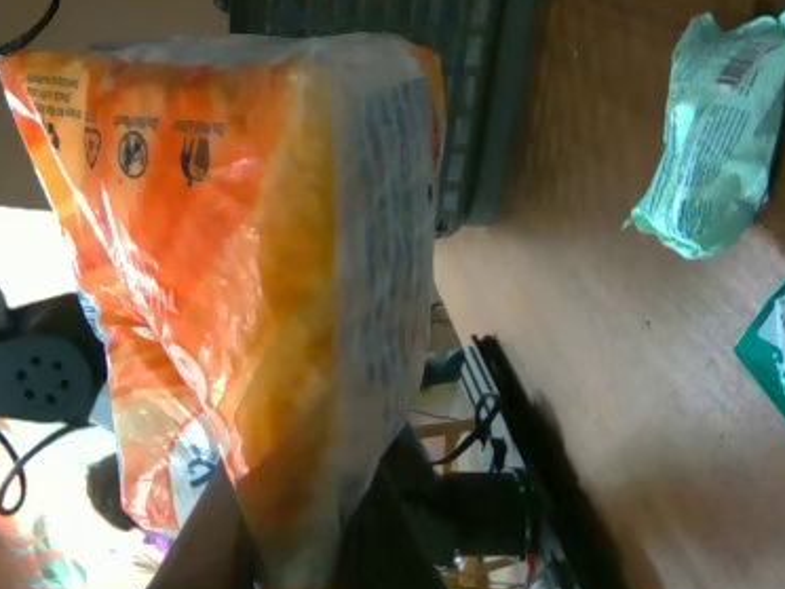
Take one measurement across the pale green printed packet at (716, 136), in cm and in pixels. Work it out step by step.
Physical size: about 11.5 cm
Opposite edges: (681, 254), (751, 21)
Size in the image = sqrt((751 - 681)^2 + (254 - 21)^2) = 243 px
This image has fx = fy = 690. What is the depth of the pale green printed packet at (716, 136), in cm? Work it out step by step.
Depth = focal length * physical size / size in the image = 690 * 11.5 / 243 = 32.7 cm
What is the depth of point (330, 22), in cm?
59.1
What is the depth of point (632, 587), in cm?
43.0
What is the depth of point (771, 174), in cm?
33.0
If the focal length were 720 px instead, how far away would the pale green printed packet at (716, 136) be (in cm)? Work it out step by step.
Depth = focal length * physical size / size in the image = 720 * 11.5 / 243 = 34.1 cm
